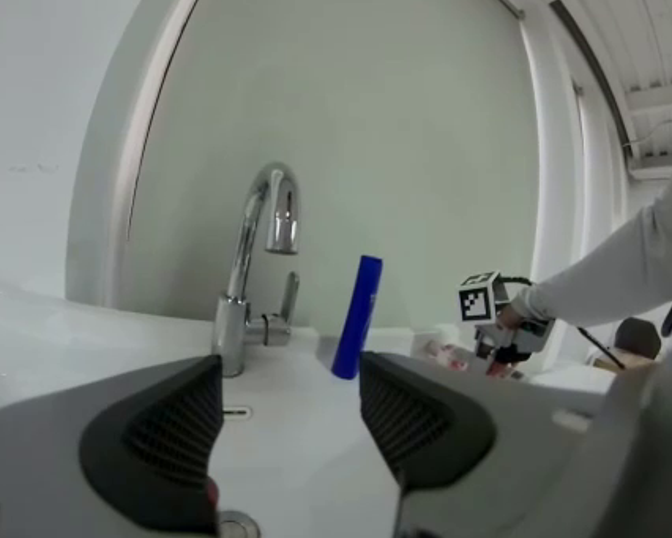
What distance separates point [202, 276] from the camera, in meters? 0.434 meters
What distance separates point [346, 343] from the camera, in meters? 0.339 meters
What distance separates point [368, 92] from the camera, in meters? 0.518 meters
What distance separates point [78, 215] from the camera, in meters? 0.212 meters
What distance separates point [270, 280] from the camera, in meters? 0.494 meters
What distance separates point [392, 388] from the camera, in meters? 0.079 meters
